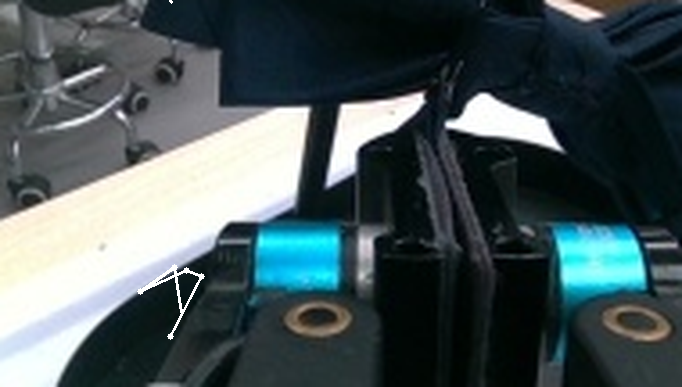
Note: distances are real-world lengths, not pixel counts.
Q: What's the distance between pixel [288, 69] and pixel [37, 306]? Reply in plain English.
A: A string stretched from pixel [288, 69] to pixel [37, 306] would measure 255 mm.
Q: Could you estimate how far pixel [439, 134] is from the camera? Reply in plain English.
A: The range from the camera to pixel [439, 134] is 114 mm.
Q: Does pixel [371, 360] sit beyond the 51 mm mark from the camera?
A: Yes.
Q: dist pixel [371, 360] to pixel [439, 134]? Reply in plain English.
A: Going straight from pixel [371, 360] to pixel [439, 134] covers 53 mm.
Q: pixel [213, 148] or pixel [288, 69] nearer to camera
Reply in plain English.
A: Depth-wise, of pixel [213, 148] and pixel [288, 69], the nearer is pixel [288, 69].
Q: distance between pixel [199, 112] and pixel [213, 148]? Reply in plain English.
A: Pixel [213, 148] lies at a distance from pixel [199, 112] of about 1224 mm.
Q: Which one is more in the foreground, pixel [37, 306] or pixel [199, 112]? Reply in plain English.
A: In this photo, of pixel [37, 306] and pixel [199, 112], the one closer to the camera is pixel [37, 306].
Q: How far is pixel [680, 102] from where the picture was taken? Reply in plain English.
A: From the lens, pixel [680, 102] is about 126 mm away.
